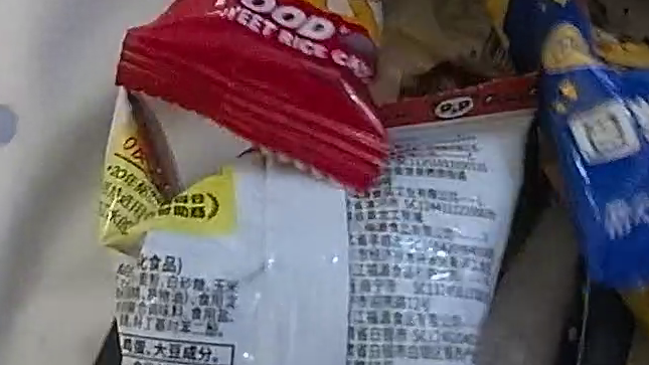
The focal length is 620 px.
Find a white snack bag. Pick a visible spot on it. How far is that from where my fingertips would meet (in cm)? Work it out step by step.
Where the fingertips would meet: pixel (269, 338), depth ≈ 13.1 cm
White snack bag: pixel (298, 323), depth ≈ 8.3 cm
Ahead = object depth − fingertip depth = 8.3 − 13.1 = -4.8 cm
Right of the fingertips ≈ 0.4 cm
Down from the fingertips ≈ -1.5 cm
Distance = √(ahead² + right² + down²) = √((-4.8)² + 0.4² + (-1.5)²) = 5.0 cm
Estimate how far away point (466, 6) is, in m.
0.15
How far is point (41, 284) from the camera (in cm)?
13.3
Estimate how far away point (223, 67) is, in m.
0.09
